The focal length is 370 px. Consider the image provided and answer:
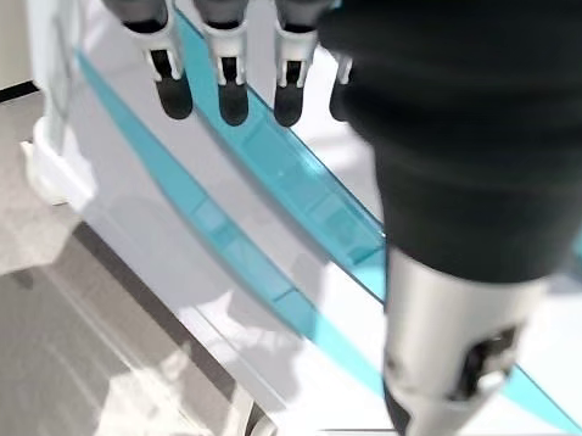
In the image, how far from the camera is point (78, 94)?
0.301 meters

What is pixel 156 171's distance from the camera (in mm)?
291

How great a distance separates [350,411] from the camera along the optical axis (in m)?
0.308

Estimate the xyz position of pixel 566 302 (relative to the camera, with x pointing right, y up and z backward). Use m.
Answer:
(0.123, -0.039, -0.179)

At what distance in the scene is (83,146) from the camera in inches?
13.29

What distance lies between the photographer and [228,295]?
323mm

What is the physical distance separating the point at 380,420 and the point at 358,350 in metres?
0.079

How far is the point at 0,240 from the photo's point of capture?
51.4 cm

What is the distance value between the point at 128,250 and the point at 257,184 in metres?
0.225

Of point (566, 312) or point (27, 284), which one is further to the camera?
point (27, 284)

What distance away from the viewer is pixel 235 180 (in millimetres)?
246

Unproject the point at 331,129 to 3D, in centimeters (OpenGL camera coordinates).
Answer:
(2.0, 4.3, -19.1)

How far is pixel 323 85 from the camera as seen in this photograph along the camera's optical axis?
0.182 metres

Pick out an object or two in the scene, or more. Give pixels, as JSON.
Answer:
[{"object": "blue drawer fronts", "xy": [280, 165]}]

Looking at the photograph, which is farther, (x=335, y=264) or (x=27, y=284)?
(x=27, y=284)

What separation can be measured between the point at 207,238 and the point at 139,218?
0.090 meters

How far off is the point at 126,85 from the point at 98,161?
0.103m

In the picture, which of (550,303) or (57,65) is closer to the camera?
(550,303)
